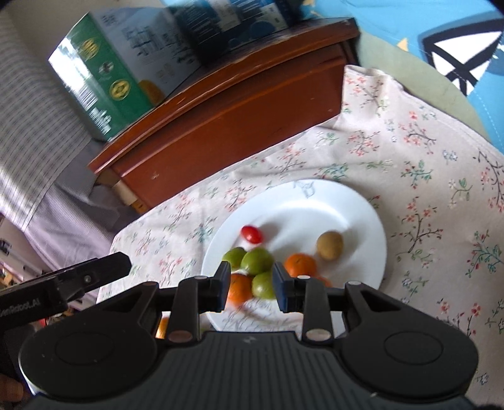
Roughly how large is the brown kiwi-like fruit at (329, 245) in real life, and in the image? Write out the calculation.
True size ≈ 2.7 cm
Opposite edges: (329, 231), (329, 260)
Size in the image = 260 - 231 = 29 px
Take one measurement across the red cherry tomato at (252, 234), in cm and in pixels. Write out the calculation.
True size ≈ 2.8 cm
Opposite edges: (242, 227), (261, 241)
Size in the image = √((261 - 242)² + (241 - 227)²) = 24 px
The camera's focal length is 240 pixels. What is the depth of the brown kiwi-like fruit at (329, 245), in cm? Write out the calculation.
Depth = focal length · true size / size in the image = 240 · 2.7 / 29 = 22.3 cm
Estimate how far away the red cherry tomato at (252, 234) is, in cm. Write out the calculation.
Depth = focal length · true size / size in the image = 240 · 2.8 / 24 = 28.0 cm
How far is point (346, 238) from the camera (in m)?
0.22
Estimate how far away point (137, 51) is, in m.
0.27
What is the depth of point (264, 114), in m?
0.33
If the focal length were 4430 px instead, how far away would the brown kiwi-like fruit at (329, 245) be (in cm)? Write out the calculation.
Depth = focal length · true size / size in the image = 4430 · 2.7 / 29 = 412.4 cm
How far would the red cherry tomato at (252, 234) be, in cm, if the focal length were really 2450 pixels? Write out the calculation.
Depth = focal length · true size / size in the image = 2450 · 2.8 / 24 = 285.8 cm
